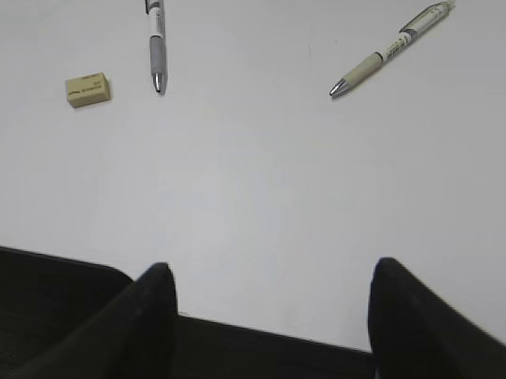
The eraser seen at [85, 91]: how long?
Options: 0.08 metres | 0.05 metres | 0.03 metres | 0.02 metres
0.03 metres
how wide the eraser seen at [85, 91] is?
Options: 0.02 metres | 0.04 metres
0.02 metres
What's the spatial distance between the eraser seen at [85, 91] and the pen seen at [438, 11]?
Options: 0.15 metres | 0.31 metres
0.31 metres
